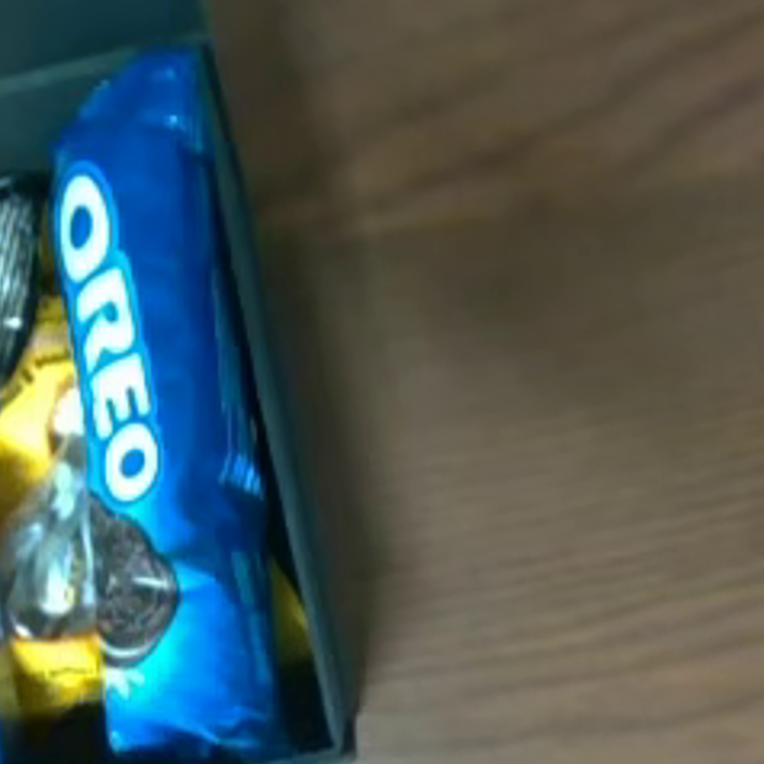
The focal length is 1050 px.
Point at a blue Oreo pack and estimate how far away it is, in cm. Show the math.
Pixel: (184, 595)
Edges: (125, 65), (201, 754)
Size in the image = √((201 − 125)² + (754 − 65)²) = 693 px
Actual size ≈ 16.7 cm
Distance from the camera = focal length × actual size / size in the image = 1050 × 16.7 / 693 = 25.3 cm
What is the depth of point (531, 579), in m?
0.316
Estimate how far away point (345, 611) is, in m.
0.321
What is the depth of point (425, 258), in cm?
33.0
